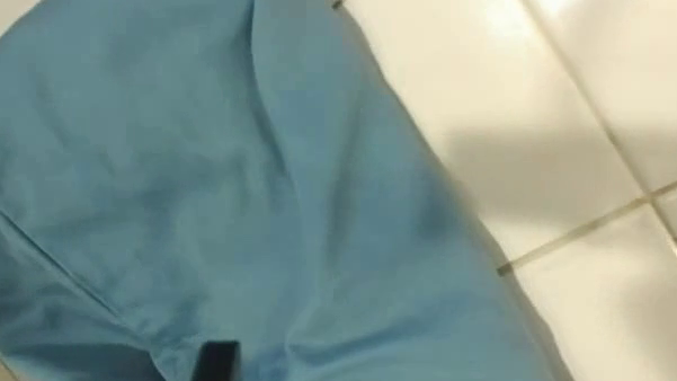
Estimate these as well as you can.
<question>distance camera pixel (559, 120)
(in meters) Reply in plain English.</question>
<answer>About 0.27 m from the camera.</answer>
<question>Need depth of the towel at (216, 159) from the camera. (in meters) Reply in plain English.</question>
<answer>The depth is 0.31 m.</answer>
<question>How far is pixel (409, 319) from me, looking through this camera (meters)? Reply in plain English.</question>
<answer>Close to 0.31 m.</answer>
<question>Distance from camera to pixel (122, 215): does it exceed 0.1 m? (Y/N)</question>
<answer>Y</answer>
